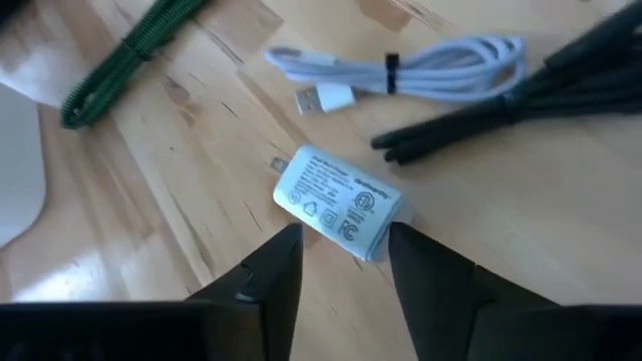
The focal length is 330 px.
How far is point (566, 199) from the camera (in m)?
0.126
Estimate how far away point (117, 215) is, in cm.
20.9
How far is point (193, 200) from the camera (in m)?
0.189
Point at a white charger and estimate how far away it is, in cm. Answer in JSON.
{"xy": [339, 201], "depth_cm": 11.4}
